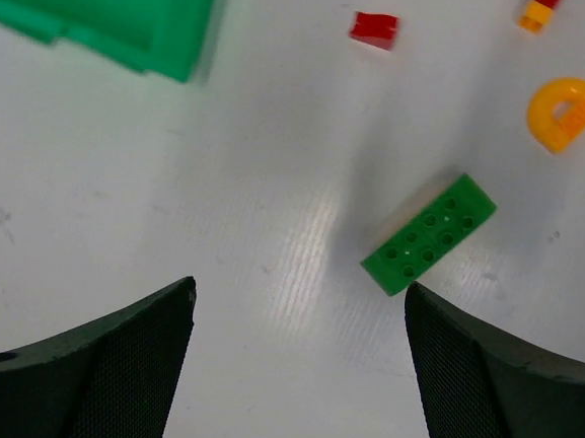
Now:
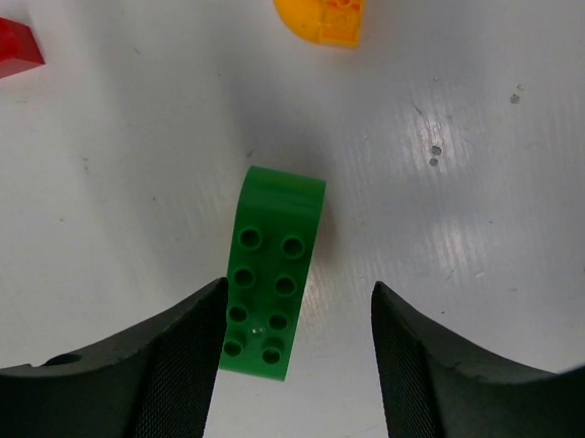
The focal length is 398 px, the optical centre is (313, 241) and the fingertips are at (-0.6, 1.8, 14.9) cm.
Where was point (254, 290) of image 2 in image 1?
[429, 230]
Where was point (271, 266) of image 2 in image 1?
[448, 224]
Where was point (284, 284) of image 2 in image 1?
[447, 238]
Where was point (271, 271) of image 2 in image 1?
[446, 227]
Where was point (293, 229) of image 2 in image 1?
[472, 215]
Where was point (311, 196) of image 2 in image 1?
[486, 207]
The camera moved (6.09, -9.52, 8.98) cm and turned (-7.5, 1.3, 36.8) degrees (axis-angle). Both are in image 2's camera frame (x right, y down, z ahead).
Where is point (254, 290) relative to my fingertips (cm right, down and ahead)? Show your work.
Match in image 1: (429, 230)
Lens distortion: small
Corrected for the turn = (429, 230) rotated by (7.5, -1.3, -36.8) degrees = (376, 115)
Disparity in y = 115 - 290 = -175 px
Pixels from centre = 115 - 241 = -126 px
Depth = (focal length * move down - pixels from centre * move ahead) / disparity = (398 * (-9.52) - (-126) * 8.98) / (-175) = (-3788.96 - (-1131.48)) / (-175) = -2657.48 / (-175) = 15.2 cm
Right of the camera = (x - centre x) * depth / focal length = (254 - 313) * 15.2 / 398 = -2.3 cm
Down from the camera = (y - centre y) * depth / focal length = (290 - 241) * 15.2 / 398 = 1.9 cm
From the fingertips = (right, down, depth) - fingertips = (-2.3, 1.9, 15.2) - (-0.6, 1.8, 14.9) = (-1.7, 0.1, 0.3) cm
If I closed now, would that point be between the fingertips? yes
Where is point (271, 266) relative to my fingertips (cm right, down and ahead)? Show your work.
Match in image 1: (448, 224)
Lens distortion: small
Corrected for the turn = (448, 224) rotated by (7.5, -1.3, -36.8) degrees = (388, 98)
Disparity in y = 98 - 266 = -168 px
Pixels from centre = 98 - 241 = -143 px
Depth = (focal length * move down - pixels from centre * move ahead) / disparity = (398 * (-9.52) - (-143) * 8.98) / (-168) = (-3788.96 - (-1284.14)) / (-168) = -2504.82 / (-168) = 14.9 cm
Right of the camera = (x - centre x) * depth / focal length = (271 - 313) * 14.9 / 398 = -1.6 cm
Down from the camera = (y - centre y) * depth / focal length = (266 - 241) * 14.9 / 398 = 0.9 cm
From the fingertips = (right, down, depth) - fingertips = (-1.6, 0.9, 14.9) - (-0.6, 1.8, 14.9) = (-1.0, -0.9, 0.0) cm
If I closed now, would that point be between the fingertips? maybe
